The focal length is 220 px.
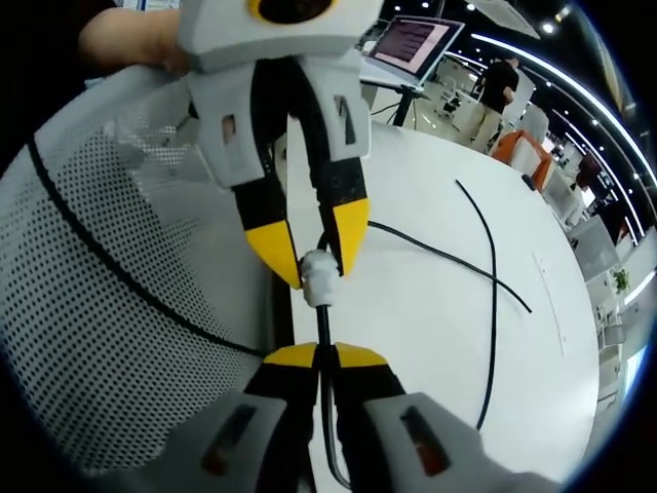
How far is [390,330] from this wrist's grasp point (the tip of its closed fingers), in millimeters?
117

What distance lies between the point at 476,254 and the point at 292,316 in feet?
1.034

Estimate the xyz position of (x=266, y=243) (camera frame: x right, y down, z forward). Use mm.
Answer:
(-32, -2, 106)

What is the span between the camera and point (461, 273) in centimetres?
28.2

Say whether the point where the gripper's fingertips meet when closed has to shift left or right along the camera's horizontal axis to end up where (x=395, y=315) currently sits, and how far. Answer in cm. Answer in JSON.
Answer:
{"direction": "right", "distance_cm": 7.1}

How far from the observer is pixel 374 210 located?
0.317 meters

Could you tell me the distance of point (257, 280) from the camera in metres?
0.230

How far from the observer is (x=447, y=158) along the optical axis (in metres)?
0.497

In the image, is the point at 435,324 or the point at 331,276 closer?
the point at 331,276

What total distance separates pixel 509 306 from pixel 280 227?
1.268 feet

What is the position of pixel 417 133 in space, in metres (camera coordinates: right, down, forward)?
(0.267, -0.353, 0.553)

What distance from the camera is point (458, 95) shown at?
3038 mm

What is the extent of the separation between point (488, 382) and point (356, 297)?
230mm

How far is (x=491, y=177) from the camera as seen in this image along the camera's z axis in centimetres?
53.0

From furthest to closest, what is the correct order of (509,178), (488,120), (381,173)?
(488,120) → (509,178) → (381,173)

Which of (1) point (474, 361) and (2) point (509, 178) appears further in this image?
(2) point (509, 178)

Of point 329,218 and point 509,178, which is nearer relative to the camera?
point 329,218

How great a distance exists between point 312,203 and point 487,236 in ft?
1.126

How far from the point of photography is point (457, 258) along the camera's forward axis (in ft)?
0.959

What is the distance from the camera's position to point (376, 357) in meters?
0.089

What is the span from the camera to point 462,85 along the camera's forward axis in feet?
9.812

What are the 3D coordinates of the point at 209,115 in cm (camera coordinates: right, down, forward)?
(-5.3, -5.9, 7.1)

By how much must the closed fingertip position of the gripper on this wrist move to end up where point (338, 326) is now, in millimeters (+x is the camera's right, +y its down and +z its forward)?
(5, 18, 88)

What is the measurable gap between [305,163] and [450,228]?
0.274 metres

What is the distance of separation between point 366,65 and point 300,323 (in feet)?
2.302

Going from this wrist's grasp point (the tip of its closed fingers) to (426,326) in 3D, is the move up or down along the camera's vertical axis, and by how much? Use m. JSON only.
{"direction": "down", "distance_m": 0.031}

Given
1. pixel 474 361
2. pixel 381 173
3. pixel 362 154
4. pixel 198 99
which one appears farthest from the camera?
pixel 381 173
